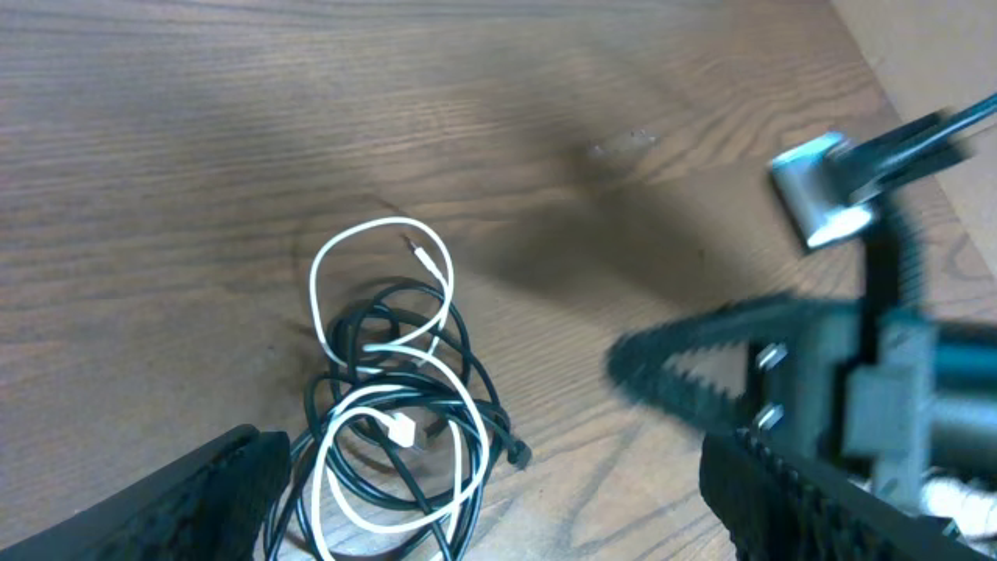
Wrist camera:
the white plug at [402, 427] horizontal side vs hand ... left
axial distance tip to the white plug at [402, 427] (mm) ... 168
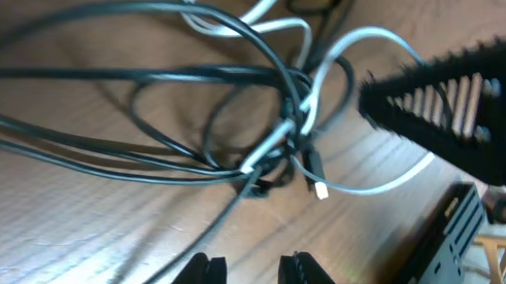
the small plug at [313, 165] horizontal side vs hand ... right
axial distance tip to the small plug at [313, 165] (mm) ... 184
